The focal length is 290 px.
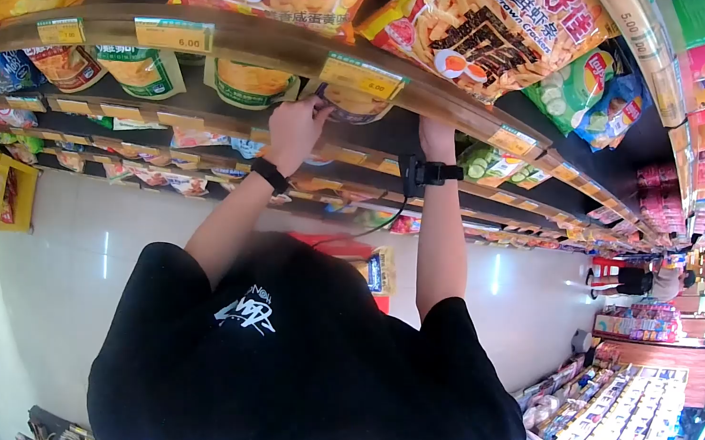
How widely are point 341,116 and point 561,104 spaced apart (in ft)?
1.183

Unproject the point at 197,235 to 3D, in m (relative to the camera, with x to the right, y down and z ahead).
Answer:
(-0.213, 0.024, 0.362)

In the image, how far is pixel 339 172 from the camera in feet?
2.930

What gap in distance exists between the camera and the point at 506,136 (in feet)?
1.144

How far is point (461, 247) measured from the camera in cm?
42.4

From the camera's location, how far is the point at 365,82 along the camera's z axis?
10.80 inches

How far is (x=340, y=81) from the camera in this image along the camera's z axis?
0.276 m

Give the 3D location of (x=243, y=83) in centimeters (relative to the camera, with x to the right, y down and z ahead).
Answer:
(-15.8, -19.4, 36.7)

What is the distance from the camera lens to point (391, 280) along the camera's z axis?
3.315ft

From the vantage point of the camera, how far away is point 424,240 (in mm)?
437

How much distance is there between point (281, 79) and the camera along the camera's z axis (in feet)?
1.196

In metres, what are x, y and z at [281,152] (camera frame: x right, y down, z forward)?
(-0.096, -0.090, 0.381)

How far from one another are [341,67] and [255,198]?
8.33 inches

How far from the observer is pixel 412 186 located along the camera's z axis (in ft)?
1.523
